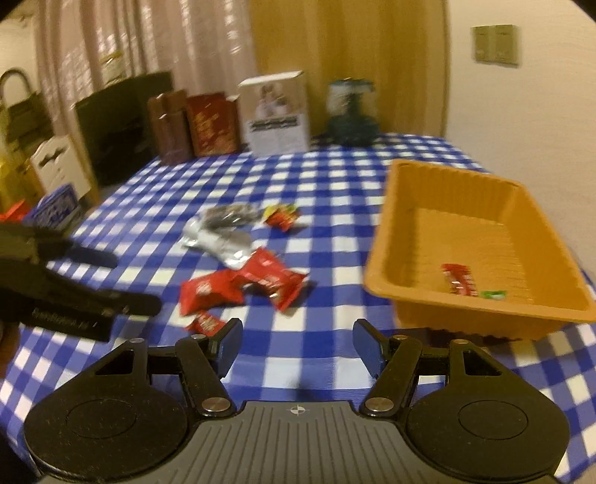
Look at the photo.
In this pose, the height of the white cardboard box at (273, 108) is 176 mm.
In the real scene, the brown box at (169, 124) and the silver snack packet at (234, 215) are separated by 408 mm, point to point.
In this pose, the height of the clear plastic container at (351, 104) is 154 mm.
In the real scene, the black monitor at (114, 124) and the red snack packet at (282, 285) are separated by 927 mm, point to point.
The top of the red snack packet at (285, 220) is 15 mm above the table.
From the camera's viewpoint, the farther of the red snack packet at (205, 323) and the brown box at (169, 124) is the brown box.
